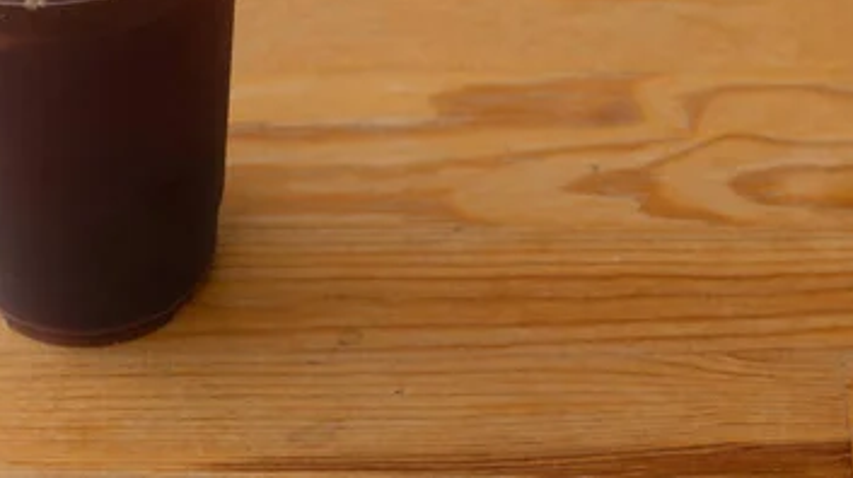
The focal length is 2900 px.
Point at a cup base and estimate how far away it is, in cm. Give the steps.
Pixel: (97, 334)
Edges: (10, 329), (189, 300)
Span in pixels = sqrt((189 - 10)**2 + (329 - 300)**2) = 181 px
Actual span ~ 4.7 cm
Depth = focal length * actual span / span in pixels = 2900 * 4.7 / 181 = 75.3 cm
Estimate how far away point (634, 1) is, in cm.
83.0
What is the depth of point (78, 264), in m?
0.716
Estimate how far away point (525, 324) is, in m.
0.756
